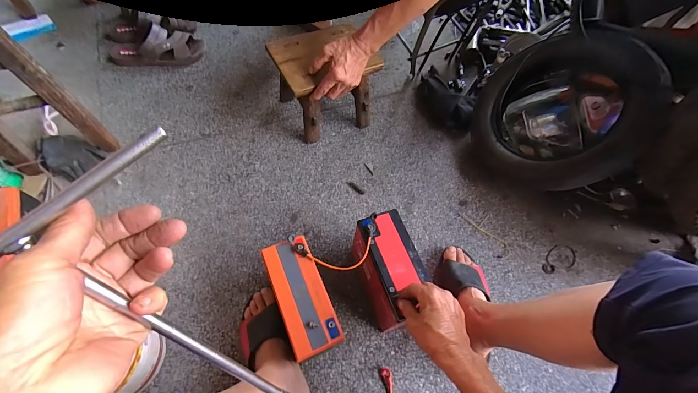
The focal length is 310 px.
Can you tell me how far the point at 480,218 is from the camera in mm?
762

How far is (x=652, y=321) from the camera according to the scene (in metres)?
0.258

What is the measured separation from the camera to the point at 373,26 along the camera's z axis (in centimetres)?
60.9

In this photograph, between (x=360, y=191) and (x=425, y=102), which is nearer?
(x=360, y=191)

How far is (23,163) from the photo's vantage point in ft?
2.310

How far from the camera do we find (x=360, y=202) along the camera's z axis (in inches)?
29.95

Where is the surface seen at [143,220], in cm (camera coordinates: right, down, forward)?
(-14.0, 1.7, 20.9)

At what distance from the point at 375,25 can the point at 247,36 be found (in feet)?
2.218

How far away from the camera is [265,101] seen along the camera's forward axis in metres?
0.920

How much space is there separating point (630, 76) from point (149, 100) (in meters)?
1.202

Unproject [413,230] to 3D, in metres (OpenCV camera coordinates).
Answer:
(0.154, 0.082, 0.732)

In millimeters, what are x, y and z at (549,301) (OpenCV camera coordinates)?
(260, 137, 398)

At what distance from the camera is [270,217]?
0.725 meters

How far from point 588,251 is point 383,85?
722mm

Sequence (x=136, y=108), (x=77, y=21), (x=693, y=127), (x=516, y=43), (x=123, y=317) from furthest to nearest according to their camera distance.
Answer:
1. (x=77, y=21)
2. (x=516, y=43)
3. (x=136, y=108)
4. (x=693, y=127)
5. (x=123, y=317)

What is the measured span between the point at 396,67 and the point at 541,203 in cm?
61.3

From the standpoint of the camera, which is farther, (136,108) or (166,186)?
(136,108)

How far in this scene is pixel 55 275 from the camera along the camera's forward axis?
5.91 inches

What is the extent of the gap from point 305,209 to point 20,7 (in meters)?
1.247

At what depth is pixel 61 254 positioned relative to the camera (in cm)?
15.8

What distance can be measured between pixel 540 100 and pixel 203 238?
971 millimetres

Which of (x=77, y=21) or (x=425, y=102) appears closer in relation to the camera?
(x=425, y=102)

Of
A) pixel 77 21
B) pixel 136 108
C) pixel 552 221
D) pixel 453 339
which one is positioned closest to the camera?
pixel 453 339
